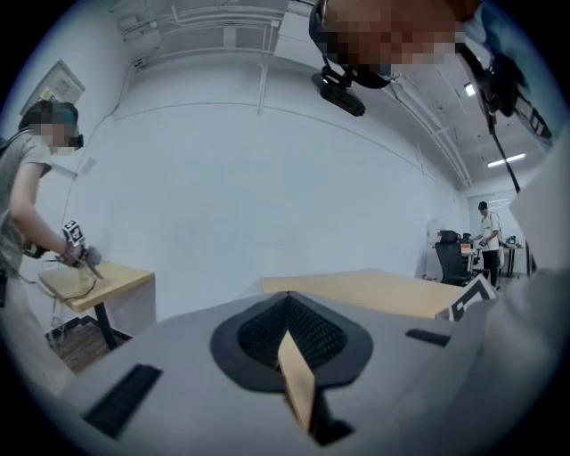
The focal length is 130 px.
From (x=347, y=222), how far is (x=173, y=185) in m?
1.251

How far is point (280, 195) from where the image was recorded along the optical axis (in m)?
0.862

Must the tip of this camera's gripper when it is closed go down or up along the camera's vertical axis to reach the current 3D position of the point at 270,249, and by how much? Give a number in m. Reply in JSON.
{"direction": "down", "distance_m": 0.078}

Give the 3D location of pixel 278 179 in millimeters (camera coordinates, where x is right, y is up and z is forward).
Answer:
(-50, 330, 860)

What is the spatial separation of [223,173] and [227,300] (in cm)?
81.1

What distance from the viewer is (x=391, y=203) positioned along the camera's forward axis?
44.52 inches

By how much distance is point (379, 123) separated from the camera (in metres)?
1.180

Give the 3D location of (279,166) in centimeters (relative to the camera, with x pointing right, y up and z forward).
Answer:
(-4.5, 42.3, 86.3)

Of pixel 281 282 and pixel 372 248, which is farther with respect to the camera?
pixel 372 248

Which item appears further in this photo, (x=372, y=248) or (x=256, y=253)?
(x=372, y=248)

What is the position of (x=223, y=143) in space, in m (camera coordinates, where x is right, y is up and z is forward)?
(-0.424, 0.577, 0.771)

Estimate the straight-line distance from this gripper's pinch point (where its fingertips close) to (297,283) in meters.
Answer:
0.684

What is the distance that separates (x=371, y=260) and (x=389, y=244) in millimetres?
291

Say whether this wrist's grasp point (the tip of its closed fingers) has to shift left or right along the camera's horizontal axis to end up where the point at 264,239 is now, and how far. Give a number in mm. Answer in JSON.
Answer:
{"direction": "left", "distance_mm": 139}

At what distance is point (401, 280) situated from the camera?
2.183ft

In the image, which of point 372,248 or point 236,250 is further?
point 372,248

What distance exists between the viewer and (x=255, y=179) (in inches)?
32.38

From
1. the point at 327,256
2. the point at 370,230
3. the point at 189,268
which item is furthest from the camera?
the point at 370,230

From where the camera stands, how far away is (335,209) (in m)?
0.958

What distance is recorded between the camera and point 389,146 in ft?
3.904

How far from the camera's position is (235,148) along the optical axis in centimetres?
79.2

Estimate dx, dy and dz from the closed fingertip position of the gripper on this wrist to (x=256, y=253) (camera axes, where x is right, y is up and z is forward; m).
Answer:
(-0.188, -0.098, 0.706)

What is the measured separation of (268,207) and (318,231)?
1.234 ft

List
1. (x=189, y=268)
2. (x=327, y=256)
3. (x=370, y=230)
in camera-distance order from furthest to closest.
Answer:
1. (x=370, y=230)
2. (x=327, y=256)
3. (x=189, y=268)

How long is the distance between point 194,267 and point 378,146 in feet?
6.380

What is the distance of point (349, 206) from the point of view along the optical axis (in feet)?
3.254

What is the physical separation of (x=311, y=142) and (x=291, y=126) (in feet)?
0.654
